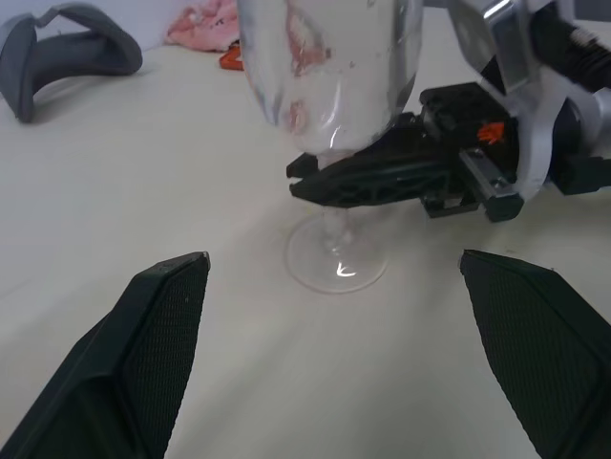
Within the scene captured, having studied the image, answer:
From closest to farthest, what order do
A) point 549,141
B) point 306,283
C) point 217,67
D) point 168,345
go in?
point 168,345 < point 549,141 < point 306,283 < point 217,67

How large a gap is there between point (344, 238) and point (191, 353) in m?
0.170

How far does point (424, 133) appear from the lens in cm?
19.0

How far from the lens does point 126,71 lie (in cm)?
50.3

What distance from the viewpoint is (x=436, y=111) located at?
18.2 cm

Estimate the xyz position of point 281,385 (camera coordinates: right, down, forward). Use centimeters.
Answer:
(-1.2, 7.5, 18.1)

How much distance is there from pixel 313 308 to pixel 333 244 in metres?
0.051

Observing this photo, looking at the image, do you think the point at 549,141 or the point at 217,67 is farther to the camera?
the point at 217,67

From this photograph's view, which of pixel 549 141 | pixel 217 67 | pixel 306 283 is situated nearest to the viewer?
pixel 549 141

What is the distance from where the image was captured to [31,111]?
0.410m

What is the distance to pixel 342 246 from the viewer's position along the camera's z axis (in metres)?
0.246

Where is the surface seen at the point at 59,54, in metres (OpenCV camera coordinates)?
(-0.305, -0.219, 0.460)

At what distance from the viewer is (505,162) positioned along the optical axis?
17.4cm

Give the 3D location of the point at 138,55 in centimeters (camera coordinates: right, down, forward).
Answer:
(-21.9, -23.0, 49.0)

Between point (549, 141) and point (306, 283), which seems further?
point (306, 283)

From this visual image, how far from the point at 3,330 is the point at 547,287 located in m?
0.271

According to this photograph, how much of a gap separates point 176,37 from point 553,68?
60.2 centimetres

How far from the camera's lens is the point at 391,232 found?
0.253 metres

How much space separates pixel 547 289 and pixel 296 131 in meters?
0.117

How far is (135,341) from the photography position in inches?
2.38

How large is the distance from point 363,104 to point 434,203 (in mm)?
72

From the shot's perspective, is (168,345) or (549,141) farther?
(549,141)

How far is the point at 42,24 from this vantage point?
0.421 meters
